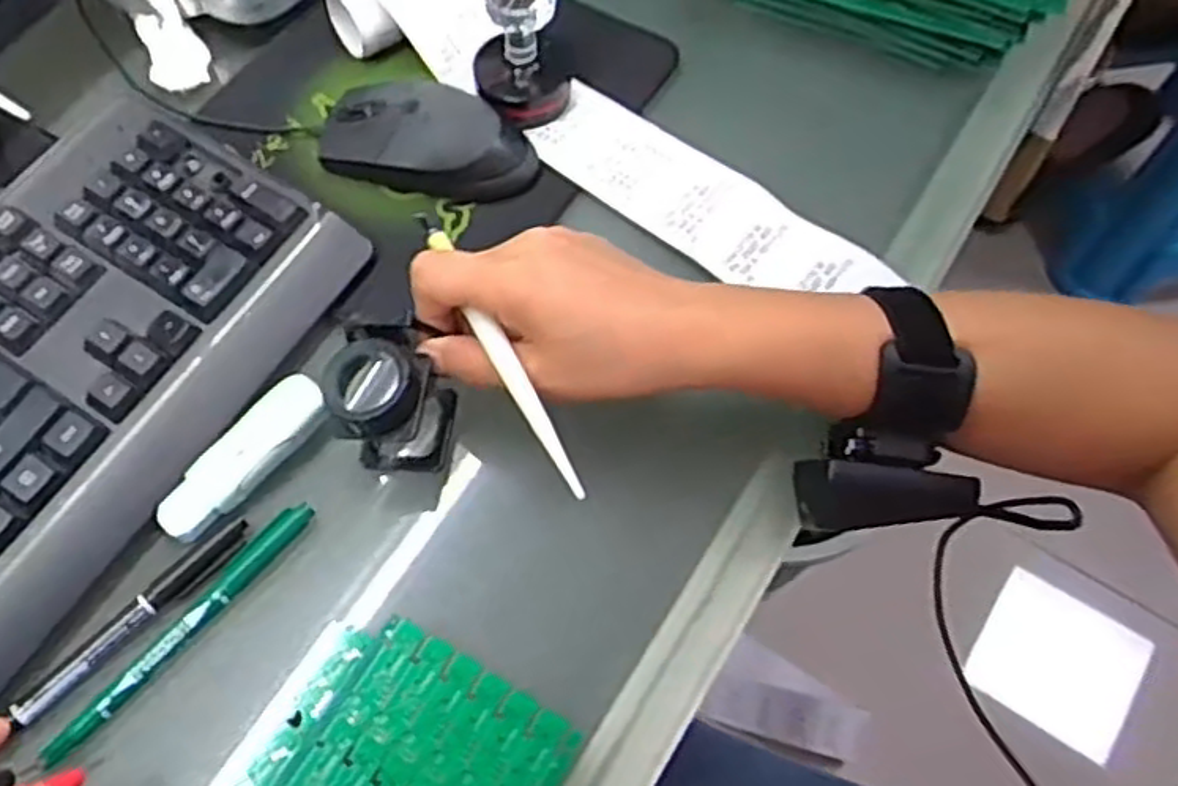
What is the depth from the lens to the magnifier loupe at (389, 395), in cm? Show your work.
Opposite edges: (389, 323), (389, 471)
True span parallel to the image plane ≈ 6.4 cm
Apparent span = 471 - 323 = 148 px
Focal length ≈ 950 px
Depth = focal length × true span / apparent span = 950 × 6.4 / 148 = 41.1 cm
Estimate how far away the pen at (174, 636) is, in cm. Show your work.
Opposite edges: (43, 767), (308, 504)
True span parallel to the image plane ≈ 15.2 cm
Apparent span = √((308 - 43)² + (767 - 504)²) = 373 px
Depth = focal length × true span / apparent span = 950 × 15.2 / 373 = 38.7 cm
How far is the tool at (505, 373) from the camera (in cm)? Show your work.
Opposite edges: (420, 214), (584, 499)
True span parallel to the image plane ≈ 13.2 cm
Apparent span = √((584 - 420)² + (499 - 214)²) = 329 px
Depth = focal length × true span / apparent span = 950 × 13.2 / 329 = 38.1 cm
